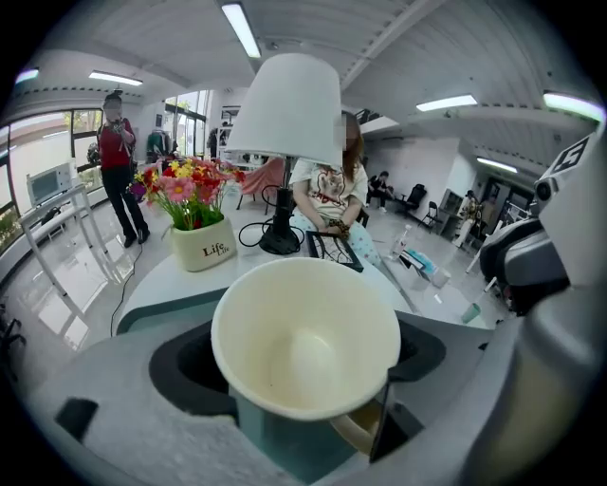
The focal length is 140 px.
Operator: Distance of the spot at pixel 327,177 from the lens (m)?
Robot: 0.737 metres
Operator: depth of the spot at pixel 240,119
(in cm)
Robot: 15.5 centimetres
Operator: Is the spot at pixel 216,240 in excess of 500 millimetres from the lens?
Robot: no
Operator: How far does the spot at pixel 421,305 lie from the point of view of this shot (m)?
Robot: 0.510 metres
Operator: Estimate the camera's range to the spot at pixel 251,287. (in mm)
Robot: 81 millimetres
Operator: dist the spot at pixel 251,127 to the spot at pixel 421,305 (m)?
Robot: 0.824 metres
